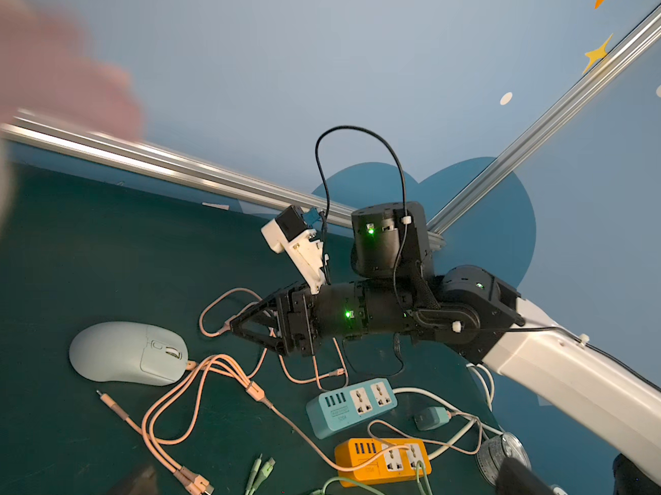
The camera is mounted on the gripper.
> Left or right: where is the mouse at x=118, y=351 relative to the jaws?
left
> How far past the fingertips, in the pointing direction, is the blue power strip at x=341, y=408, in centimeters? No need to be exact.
27
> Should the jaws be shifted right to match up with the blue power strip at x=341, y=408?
yes
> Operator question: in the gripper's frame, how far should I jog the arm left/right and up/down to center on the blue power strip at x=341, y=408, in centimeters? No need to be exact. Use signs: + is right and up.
2, -28
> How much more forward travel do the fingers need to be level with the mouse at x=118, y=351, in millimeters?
203
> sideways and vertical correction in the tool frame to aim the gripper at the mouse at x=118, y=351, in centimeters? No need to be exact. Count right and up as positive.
-20, -13
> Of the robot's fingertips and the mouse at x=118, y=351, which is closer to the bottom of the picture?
the robot's fingertips
